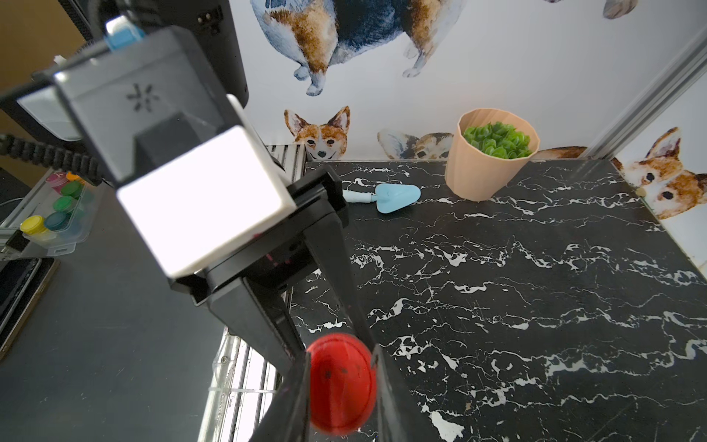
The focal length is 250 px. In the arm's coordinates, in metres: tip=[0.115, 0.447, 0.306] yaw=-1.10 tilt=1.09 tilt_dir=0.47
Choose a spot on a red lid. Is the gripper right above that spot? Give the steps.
Red lid: pixel (342, 375)
Going straight down, the gripper lands at: (345, 365)
Gap right in the picture ≈ 0.000 m
Gap up in the picture ≈ -0.003 m
Picture right, in the arm's axes = (cos(yaw), sin(yaw)) = (cos(-1.10), sin(-1.10)) = (0.454, -0.891)
Picture up, in the arm's axes = (-sin(yaw), cos(yaw)) = (0.891, 0.454)
Move = gap right × picture right + gap up × picture up = 0.000 × (0.454, -0.891) + (-0.003) × (0.891, 0.454) = (-0.003, -0.001) m
Target = tip + move = (0.115, 0.447) + (-0.003, -0.001) = (0.112, 0.446) m
Distance to move = √((-0.003)² + (-0.001)²) = 0.003 m
Lined up (within 0.02 m)? 0.003 < 0.02, so yes
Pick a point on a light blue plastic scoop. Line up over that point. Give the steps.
Light blue plastic scoop: pixel (391, 197)
Going straight down, the gripper lands at: (345, 365)
Gap right in the picture ≈ 0.093 m
Gap up in the picture ≈ 0.317 m
Picture right, in the arm's axes = (cos(yaw), sin(yaw)) = (cos(-1.10), sin(-1.10)) = (0.454, -0.891)
Picture up, in the arm's axes = (-sin(yaw), cos(yaw)) = (0.891, 0.454)
Move = gap right × picture right + gap up × picture up = 0.093 × (0.454, -0.891) + 0.317 × (0.891, 0.454) = (0.325, 0.061) m
Target = tip + move = (0.115, 0.447) + (0.325, 0.061) = (0.440, 0.508) m
Distance to move = √(0.325² + 0.061²) = 0.331 m
Lined up before the move (within 0.02 m)? 0.331 ≥ 0.02, so no
